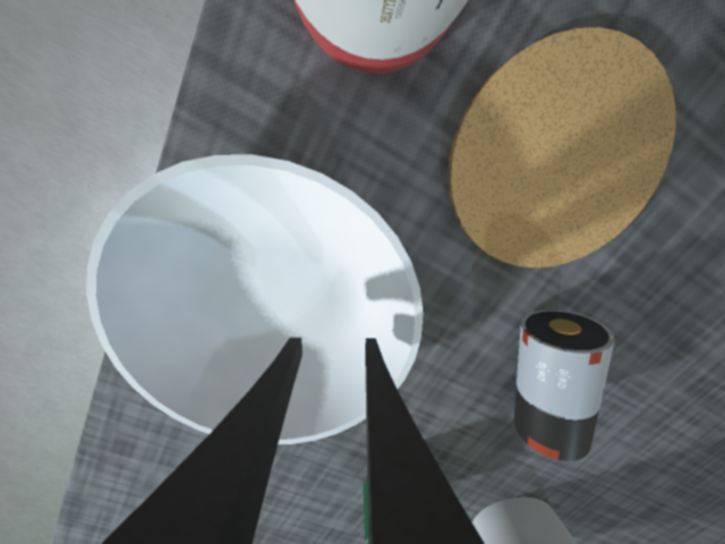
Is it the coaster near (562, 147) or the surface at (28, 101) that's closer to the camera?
coaster near (562, 147)
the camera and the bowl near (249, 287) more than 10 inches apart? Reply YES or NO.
NO.
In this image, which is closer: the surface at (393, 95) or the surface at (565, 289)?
surface at (393, 95)
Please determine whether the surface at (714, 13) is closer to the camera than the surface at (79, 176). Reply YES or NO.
YES.
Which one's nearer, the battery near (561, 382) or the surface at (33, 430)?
battery near (561, 382)
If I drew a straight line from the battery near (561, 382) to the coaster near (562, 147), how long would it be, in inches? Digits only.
3.7
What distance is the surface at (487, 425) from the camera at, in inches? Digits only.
6.5
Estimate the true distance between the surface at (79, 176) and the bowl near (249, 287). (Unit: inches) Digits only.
33.5
